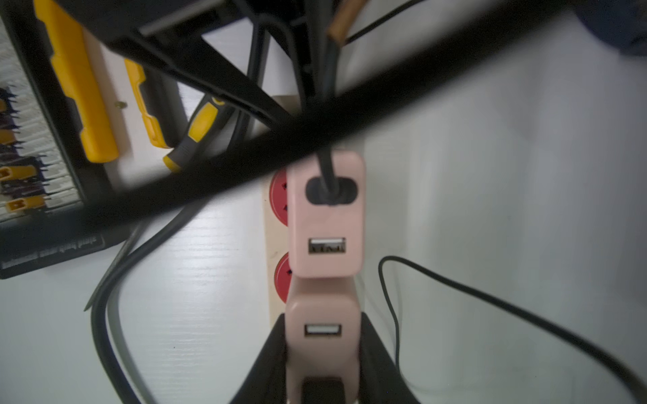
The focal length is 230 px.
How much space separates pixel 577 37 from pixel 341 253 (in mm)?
212

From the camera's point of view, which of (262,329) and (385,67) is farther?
(262,329)

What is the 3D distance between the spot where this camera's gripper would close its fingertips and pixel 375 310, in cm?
9.1

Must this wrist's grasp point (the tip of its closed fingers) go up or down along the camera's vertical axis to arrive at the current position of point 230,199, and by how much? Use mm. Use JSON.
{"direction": "up", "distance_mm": 50}

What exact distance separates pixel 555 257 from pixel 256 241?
0.750 ft

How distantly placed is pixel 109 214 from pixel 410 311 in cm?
21.6

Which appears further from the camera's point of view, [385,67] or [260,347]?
[260,347]

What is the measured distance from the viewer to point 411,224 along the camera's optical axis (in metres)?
0.162

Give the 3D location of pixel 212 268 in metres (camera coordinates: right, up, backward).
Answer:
(-0.074, -0.045, -0.157)

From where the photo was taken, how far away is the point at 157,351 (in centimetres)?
16.4

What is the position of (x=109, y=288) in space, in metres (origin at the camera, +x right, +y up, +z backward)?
(-0.141, -0.056, -0.151)

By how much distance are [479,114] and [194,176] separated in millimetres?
192

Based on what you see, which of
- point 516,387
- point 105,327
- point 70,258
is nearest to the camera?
point 70,258

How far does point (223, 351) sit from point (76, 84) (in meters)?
0.180

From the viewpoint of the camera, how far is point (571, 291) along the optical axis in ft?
0.598

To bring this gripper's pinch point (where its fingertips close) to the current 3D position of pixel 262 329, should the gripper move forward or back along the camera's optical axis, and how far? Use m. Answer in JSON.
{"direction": "forward", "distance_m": 0.072}

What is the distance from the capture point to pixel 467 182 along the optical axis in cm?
16.0

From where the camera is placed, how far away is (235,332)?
0.166m

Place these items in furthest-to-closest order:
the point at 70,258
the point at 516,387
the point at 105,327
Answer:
the point at 516,387 > the point at 105,327 > the point at 70,258

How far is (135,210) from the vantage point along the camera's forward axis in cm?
14.6

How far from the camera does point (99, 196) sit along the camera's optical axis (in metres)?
0.136

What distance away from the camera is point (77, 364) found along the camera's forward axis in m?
0.161

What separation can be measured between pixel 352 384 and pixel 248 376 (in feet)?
0.119

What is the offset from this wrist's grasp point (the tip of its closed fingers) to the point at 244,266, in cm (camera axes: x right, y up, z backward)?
(-5.3, 0.6, -6.3)

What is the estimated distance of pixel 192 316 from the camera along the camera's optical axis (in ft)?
0.530

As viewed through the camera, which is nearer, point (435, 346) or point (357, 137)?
point (357, 137)

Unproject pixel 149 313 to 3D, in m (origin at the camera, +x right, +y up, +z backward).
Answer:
(-0.120, -0.075, -0.159)
